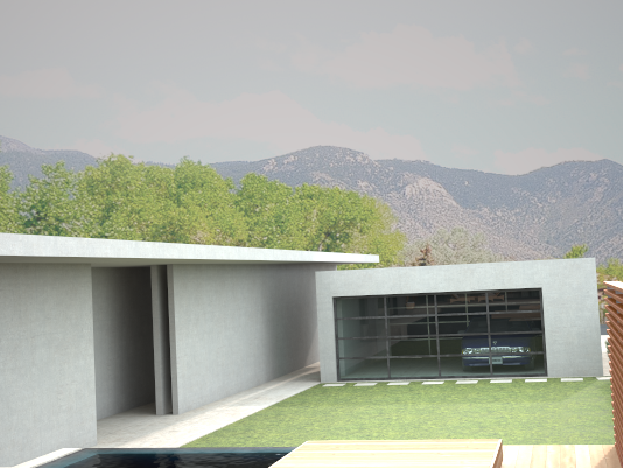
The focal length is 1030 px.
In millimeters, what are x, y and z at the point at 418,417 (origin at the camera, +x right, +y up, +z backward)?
(1911, -3283, -18633)

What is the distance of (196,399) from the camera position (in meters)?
21.5

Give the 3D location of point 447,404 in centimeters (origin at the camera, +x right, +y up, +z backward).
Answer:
(266, -333, -2036)

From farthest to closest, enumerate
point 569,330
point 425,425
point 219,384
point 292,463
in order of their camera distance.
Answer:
point 569,330 → point 219,384 → point 425,425 → point 292,463

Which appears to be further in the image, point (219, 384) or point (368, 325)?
point (368, 325)

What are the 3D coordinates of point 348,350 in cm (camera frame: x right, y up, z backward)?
(92, -292, -2596)

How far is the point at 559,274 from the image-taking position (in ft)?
81.0

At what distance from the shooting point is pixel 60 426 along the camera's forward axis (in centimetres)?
1566

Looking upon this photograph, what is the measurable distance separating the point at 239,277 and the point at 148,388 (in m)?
3.64

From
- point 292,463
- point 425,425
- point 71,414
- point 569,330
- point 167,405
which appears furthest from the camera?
point 569,330

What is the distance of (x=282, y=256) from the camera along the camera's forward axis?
23.1 meters

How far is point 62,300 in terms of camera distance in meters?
15.9

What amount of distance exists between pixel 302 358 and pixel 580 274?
924 cm

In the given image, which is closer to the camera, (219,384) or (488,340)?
(219,384)

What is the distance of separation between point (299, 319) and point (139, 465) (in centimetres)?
1903

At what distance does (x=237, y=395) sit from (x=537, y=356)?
7.23 metres

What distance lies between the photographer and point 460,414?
1870cm

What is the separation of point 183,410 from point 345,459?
11.6 metres

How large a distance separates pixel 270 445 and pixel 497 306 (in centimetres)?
1050

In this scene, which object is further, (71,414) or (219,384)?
(219,384)

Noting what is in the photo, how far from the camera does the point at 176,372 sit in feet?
67.3

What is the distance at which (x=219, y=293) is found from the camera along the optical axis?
76.6 ft

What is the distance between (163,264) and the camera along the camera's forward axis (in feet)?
67.8
